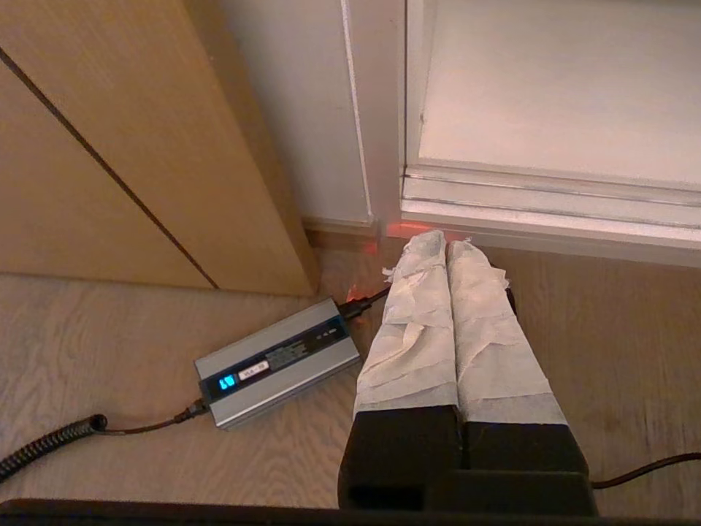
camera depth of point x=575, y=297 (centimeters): 74.0
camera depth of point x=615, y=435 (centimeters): 64.6
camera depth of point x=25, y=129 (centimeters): 45.1
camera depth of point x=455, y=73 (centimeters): 86.6
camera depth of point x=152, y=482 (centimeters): 70.4
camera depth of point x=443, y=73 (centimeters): 86.8
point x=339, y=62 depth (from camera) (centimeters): 47.9
